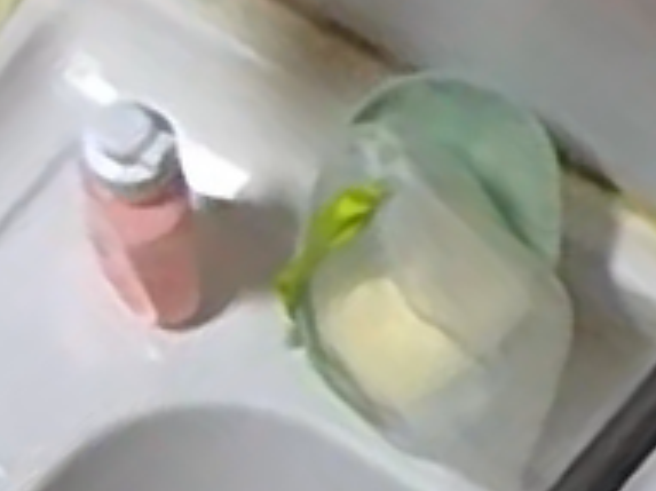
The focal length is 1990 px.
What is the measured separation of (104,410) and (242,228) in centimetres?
8.4

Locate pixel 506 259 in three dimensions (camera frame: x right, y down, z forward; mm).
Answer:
(59, 4, 656)

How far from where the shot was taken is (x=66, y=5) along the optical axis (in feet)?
2.500

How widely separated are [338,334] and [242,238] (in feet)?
0.271

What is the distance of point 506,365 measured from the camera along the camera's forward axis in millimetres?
667

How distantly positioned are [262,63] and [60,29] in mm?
79

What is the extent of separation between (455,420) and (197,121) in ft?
0.557

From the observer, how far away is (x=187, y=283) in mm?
734

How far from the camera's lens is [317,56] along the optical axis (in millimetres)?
756

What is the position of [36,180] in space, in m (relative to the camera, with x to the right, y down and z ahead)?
(-0.111, -0.025, 0.757)

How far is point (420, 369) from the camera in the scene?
0.667 m

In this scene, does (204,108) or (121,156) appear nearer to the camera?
(121,156)

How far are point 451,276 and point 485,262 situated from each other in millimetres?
12

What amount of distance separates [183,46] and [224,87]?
22 millimetres

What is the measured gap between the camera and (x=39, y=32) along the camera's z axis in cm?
76.5

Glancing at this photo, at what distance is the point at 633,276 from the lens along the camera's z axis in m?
0.716

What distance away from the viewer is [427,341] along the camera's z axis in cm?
66.5

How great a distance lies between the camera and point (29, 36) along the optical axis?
76.6 centimetres

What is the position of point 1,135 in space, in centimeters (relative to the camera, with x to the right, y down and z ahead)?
(-12.5, -4.2, 76.0)
